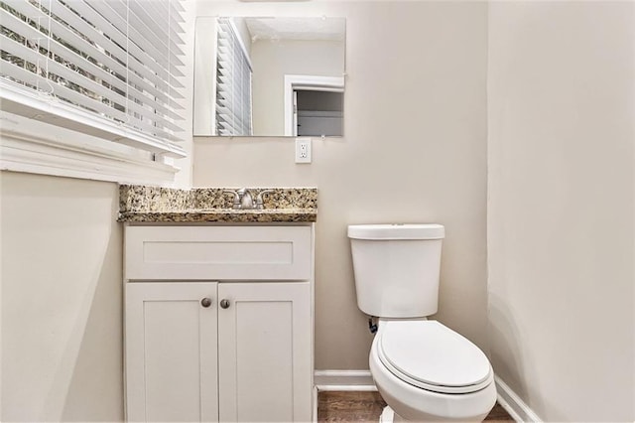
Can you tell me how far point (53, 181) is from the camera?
0.77 metres

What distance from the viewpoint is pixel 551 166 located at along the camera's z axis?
108cm

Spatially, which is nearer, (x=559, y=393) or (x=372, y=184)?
(x=559, y=393)

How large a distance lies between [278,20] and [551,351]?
173 cm

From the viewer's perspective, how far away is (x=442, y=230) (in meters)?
1.34

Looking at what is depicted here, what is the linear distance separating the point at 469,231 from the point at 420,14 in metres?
1.04

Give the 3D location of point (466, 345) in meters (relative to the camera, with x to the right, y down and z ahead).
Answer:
(0.48, 0.43, 1.03)

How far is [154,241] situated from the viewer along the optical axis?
1.02 meters

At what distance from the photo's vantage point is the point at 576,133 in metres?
0.98

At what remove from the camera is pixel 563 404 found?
1.02 metres

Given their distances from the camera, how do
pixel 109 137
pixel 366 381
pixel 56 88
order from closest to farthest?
pixel 56 88
pixel 109 137
pixel 366 381

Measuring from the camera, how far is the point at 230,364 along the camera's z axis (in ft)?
3.32

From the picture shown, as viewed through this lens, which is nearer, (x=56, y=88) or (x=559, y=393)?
(x=56, y=88)

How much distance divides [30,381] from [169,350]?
0.34 metres

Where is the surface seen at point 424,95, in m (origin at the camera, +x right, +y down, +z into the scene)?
(0.50, -0.54, 1.50)

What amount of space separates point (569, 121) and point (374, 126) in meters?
0.73

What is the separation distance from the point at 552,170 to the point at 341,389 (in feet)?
4.05

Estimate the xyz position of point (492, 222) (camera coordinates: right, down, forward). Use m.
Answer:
(0.80, 0.05, 1.46)

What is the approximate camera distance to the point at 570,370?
0.99m

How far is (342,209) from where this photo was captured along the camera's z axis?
149 cm

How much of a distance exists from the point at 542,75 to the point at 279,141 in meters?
1.06

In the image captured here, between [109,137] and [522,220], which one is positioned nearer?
[109,137]

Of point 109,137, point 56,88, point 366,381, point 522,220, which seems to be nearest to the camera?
point 56,88
